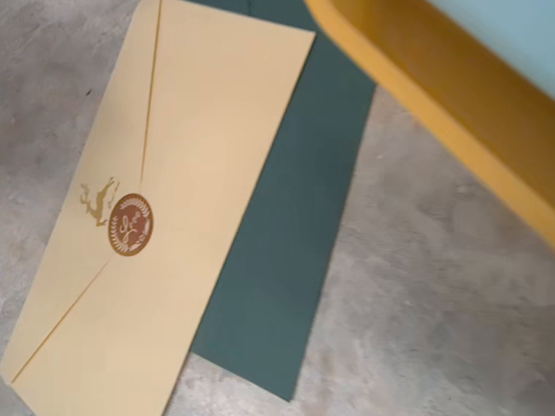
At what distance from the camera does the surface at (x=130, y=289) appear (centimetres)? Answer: 24.5
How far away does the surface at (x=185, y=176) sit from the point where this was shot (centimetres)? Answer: 24.1
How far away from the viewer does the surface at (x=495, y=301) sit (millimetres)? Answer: 184
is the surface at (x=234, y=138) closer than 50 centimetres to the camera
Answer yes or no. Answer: Yes
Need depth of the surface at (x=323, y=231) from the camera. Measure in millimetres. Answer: 211
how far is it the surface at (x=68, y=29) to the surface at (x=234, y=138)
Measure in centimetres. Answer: 14.3
